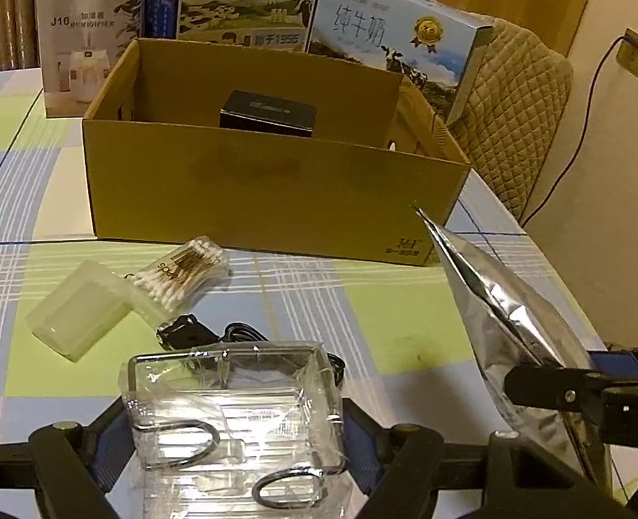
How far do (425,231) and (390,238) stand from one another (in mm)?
36

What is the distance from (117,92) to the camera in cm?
39.1

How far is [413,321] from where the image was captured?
0.421 meters

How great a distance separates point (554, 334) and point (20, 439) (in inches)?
12.81

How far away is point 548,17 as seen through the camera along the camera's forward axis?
860mm

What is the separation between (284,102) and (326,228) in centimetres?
12.2

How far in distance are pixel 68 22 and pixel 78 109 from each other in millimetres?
128

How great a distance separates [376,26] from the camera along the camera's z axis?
678 millimetres

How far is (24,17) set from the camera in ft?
3.751

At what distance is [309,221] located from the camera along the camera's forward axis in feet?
1.368

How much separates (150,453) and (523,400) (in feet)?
0.513

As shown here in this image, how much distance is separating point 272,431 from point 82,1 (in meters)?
0.545

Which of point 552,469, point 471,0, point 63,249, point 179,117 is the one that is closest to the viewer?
point 552,469

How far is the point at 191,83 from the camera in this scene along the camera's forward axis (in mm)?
510

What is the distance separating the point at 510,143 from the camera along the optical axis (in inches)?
39.35

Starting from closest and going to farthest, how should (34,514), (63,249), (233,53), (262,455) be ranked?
(262,455) < (34,514) < (63,249) < (233,53)

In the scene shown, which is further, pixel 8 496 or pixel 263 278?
pixel 263 278

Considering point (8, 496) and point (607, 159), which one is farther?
point (607, 159)

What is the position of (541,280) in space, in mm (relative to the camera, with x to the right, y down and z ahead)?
(278, 21, 523)

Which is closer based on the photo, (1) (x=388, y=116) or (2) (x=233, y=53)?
(2) (x=233, y=53)

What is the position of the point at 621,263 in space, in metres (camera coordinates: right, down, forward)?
(0.691, -0.005, 0.878)

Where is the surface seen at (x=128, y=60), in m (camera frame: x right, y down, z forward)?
(-0.193, -0.217, 0.428)

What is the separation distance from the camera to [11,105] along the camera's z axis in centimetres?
53.8
